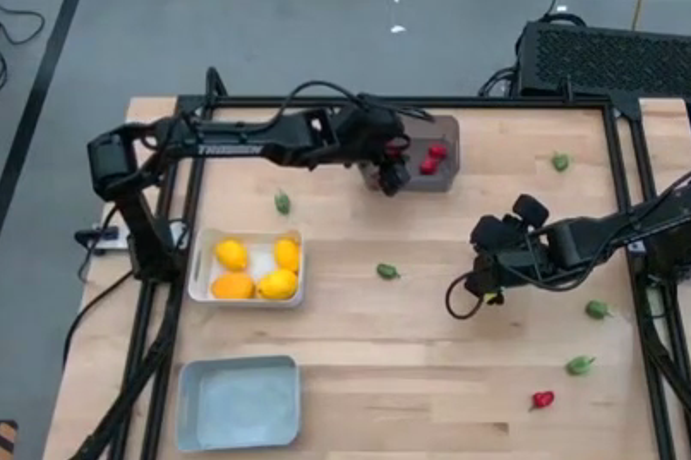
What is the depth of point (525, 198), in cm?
90.1
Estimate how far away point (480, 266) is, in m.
0.794
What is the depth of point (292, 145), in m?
0.783
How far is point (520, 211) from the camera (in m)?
0.896
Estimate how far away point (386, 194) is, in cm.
92.6
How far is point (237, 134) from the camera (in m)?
0.750
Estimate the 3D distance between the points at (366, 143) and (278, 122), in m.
0.158
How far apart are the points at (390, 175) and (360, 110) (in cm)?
15.4
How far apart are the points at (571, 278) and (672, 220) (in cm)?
15.0
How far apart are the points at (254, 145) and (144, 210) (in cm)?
20.0
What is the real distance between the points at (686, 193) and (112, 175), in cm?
71.4
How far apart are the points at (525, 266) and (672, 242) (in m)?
0.283
